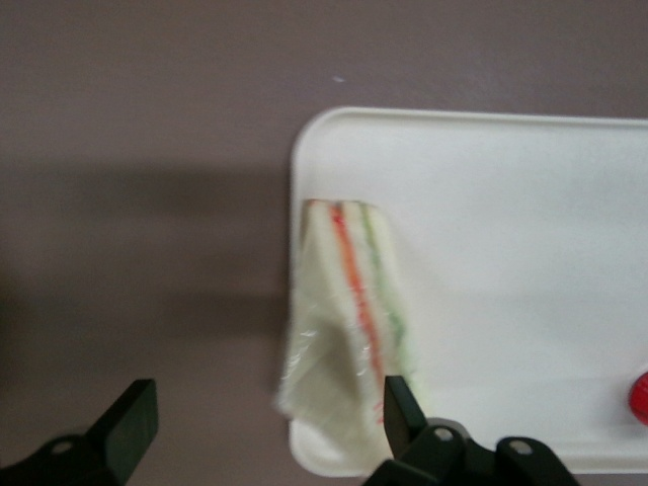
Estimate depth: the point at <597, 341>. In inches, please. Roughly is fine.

12 in

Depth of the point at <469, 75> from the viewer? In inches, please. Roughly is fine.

10 in

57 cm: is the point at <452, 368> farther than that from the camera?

no

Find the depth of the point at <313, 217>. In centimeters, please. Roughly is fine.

25 cm

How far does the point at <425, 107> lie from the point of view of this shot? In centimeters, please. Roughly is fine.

25 cm

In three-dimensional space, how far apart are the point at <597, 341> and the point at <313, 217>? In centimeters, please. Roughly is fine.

24 cm

